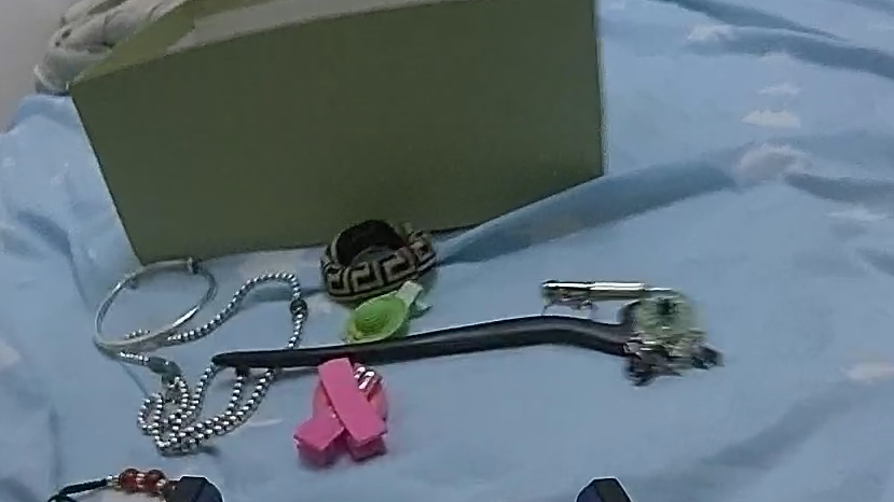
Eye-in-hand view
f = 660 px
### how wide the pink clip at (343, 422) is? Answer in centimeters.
2.4 centimeters

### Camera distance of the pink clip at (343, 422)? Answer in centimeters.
19.6 centimeters

